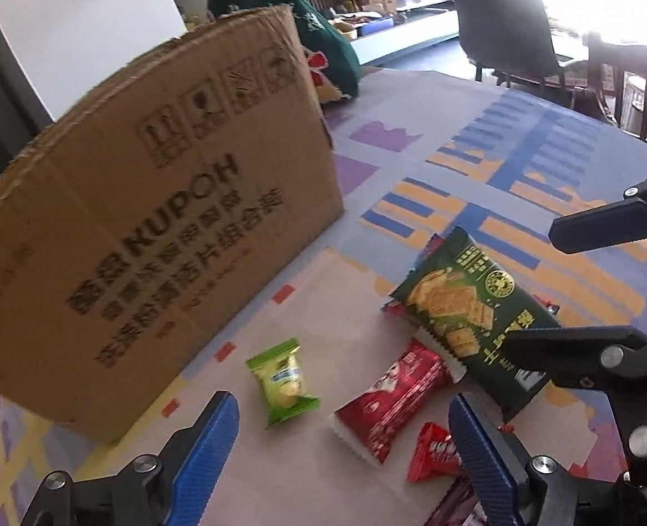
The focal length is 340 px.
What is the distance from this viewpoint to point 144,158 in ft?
0.403

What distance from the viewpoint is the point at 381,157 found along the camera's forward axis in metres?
0.277

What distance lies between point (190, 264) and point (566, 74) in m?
1.728

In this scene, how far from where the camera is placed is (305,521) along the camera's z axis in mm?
120

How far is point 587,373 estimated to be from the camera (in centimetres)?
7.0

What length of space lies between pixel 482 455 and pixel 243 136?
15.9 cm

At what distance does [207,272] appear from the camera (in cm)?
17.4

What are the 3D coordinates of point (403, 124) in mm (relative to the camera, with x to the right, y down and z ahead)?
(75, -136, 306)

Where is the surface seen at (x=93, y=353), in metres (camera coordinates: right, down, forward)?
(-0.115, 0.040, 0.137)

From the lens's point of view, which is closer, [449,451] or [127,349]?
[449,451]

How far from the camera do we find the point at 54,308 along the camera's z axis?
0.375 ft

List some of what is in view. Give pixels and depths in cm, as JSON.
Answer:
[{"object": "brown KUPOH cardboard box", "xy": [136, 241], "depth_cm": 13.6}, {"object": "small light green packet", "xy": [283, 382], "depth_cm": 15.5}, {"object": "small red candy", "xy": [433, 454], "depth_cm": 11.8}, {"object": "dark green cracker pack", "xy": [474, 318], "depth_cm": 13.7}, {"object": "red wafer pack", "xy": [391, 407], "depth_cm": 12.9}]

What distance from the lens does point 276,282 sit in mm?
215

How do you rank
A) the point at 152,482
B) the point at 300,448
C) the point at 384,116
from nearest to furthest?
the point at 152,482 < the point at 300,448 < the point at 384,116

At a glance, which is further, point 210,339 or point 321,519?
point 210,339

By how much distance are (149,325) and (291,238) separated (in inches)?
3.93

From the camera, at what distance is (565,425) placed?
4.48 inches

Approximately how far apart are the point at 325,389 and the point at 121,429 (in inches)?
5.26
